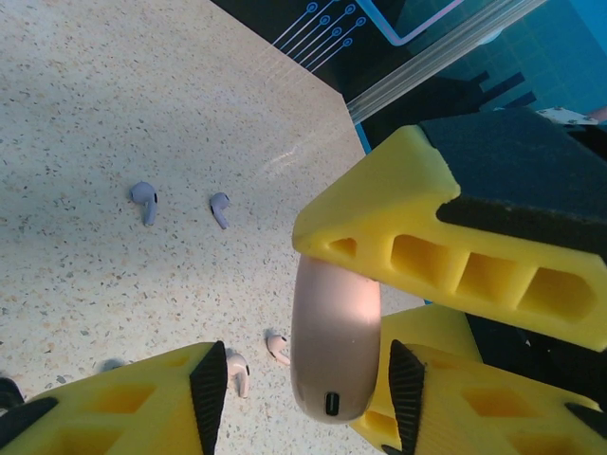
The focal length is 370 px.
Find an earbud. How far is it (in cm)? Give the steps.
Position in the image: (142, 193)
Edge pixels: (137, 183), (155, 217)
Size in the image = sqrt((155 - 137)**2 + (217 - 183)**2) = 38 px
Real size ~ 2.7 cm
Depth = focal length * real size / size in the image = 370 * 2.7 / 38 = 26.3 cm
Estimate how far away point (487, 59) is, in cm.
68.6
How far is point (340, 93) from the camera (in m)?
0.781
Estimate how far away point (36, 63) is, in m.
0.256
